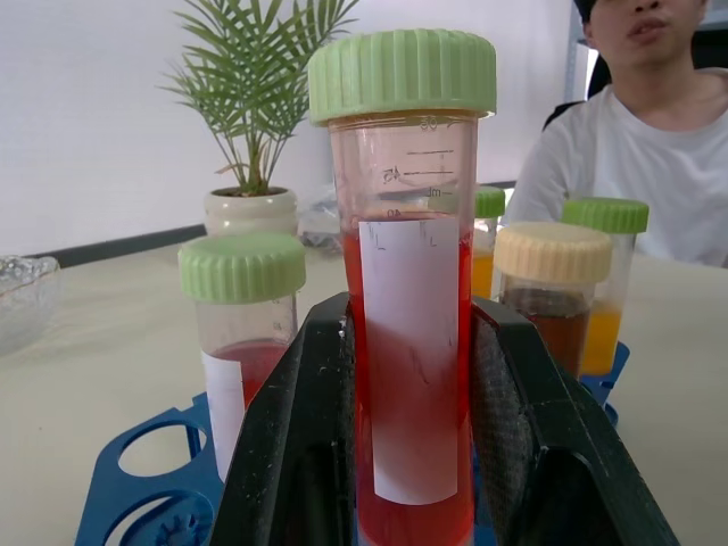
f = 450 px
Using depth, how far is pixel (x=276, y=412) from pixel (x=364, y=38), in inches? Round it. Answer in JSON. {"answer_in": 2}
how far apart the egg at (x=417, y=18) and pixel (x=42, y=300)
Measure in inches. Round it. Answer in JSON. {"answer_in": null}
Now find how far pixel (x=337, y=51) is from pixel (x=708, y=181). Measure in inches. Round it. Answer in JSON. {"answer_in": 34}
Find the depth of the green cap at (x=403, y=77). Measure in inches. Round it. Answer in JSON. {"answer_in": 3}
